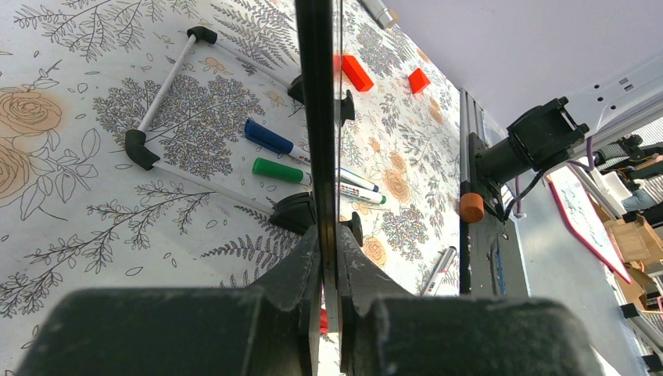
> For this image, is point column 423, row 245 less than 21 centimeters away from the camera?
No.
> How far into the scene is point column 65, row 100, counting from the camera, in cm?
~19 centimeters.
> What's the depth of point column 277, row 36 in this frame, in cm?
~38 centimeters.
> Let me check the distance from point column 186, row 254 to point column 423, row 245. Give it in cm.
~24 centimeters.
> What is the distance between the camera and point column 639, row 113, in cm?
~65 centimeters.
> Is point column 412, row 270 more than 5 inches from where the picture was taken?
Yes.
